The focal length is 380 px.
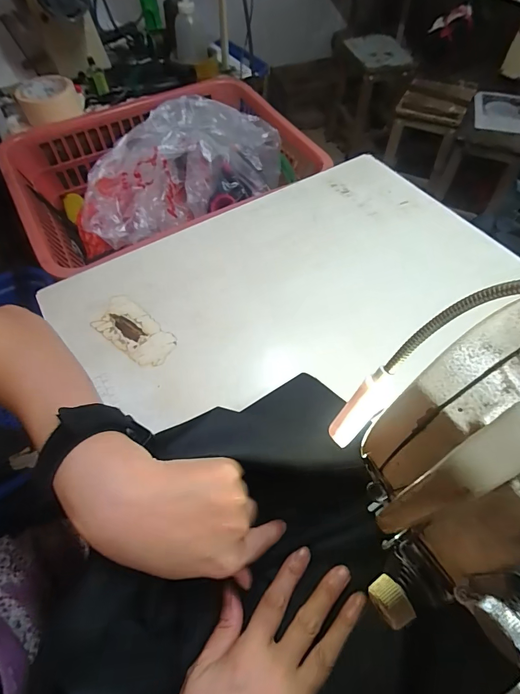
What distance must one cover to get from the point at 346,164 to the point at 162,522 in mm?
558

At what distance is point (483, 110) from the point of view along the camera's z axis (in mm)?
1212

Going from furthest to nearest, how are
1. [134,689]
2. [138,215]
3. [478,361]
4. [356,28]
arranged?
[356,28], [138,215], [134,689], [478,361]

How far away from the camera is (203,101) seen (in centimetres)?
54.2

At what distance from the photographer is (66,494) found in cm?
21.0

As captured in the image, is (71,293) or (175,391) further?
(71,293)

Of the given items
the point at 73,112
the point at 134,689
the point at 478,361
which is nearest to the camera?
the point at 478,361

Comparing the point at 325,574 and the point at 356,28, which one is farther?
the point at 356,28

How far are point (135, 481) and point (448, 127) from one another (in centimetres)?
146.6

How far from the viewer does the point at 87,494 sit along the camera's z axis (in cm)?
20.6

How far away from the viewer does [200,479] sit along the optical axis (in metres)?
0.23

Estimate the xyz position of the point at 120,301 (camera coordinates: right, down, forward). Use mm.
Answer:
(-169, -55, 454)

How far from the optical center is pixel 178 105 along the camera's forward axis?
1.786ft

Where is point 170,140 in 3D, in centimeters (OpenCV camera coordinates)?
(-12.9, -29.9, 54.3)

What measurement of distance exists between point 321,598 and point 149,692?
130 mm

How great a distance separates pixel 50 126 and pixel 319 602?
2.618 ft

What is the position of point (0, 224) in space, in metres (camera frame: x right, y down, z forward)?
(-0.925, -0.436, 1.338)

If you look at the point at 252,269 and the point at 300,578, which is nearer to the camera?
the point at 300,578

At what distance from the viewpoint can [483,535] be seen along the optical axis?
122mm

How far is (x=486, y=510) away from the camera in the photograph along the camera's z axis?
0.12 metres

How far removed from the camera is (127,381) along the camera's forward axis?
0.39 meters

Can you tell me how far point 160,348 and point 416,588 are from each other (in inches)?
12.68

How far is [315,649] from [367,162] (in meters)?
0.59
